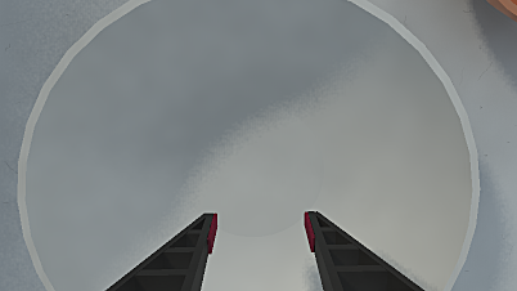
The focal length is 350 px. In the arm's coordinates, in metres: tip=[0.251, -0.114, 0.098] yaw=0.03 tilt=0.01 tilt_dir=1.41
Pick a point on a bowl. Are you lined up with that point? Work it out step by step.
Bowl: pixel (246, 142)
Going straight down, the gripper lands at: (260, 169)
Gap right in the image: about -0.008 m
Gap up in the image: about 0.015 m
Image right, in the arm's axes = (cos(yaw), sin(yaw)) = (cos(0.03), sin(0.03)) = (1.000, 0.030)
Image up, in the arm's axes = (-sin(yaw), cos(yaw)) = (-0.030, 1.000)
Move = gap right * image right + gap up * image up = -0.008 * (1.000, 0.030) + 0.015 * (-0.030, 1.000) = (-0.008, 0.015) m
Goal = tip + move = (0.251, -0.114) + (-0.008, 0.015) = (0.243, -0.099) m
Length of the move = sqrt((-0.008)^2 + 0.015^2) = 0.017 m
Lined up (within 0.02 m)? 0.017 < 0.02, so yes
